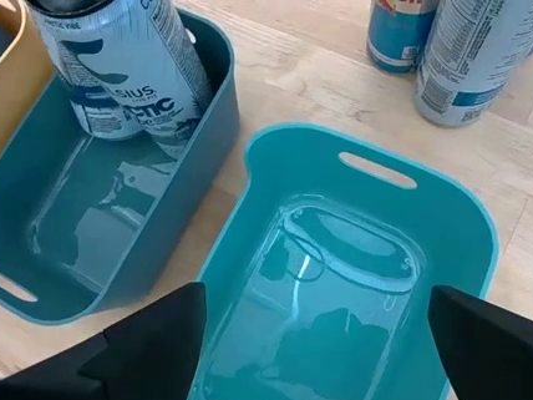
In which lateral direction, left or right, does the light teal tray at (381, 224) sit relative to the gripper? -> right
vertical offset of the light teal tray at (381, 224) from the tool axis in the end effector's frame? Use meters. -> down: 0.041 m
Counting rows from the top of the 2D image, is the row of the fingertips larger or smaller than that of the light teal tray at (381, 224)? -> larger
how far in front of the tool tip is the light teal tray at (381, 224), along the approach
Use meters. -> 0.167 m
